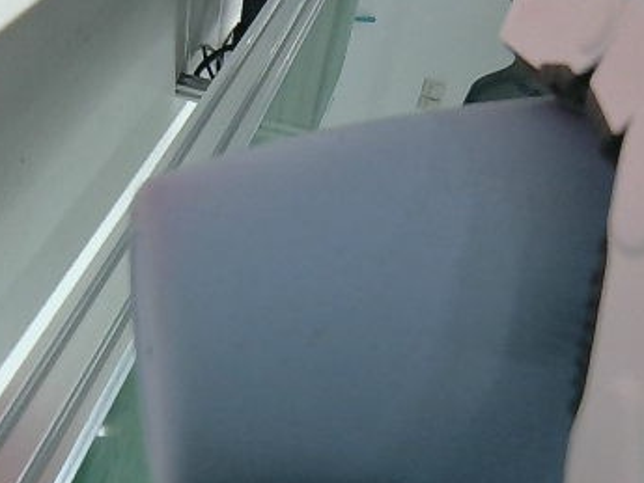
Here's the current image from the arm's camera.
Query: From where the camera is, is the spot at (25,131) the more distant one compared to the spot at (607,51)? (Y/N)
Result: Y
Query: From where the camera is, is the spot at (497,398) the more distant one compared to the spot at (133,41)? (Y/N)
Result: N
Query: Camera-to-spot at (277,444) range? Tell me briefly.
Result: About 105 millimetres.
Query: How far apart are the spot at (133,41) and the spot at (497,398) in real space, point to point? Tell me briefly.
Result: 889 millimetres or so.
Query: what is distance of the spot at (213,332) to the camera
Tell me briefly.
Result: Depth: 105 millimetres.
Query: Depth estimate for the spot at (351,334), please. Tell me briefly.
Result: Around 104 millimetres.
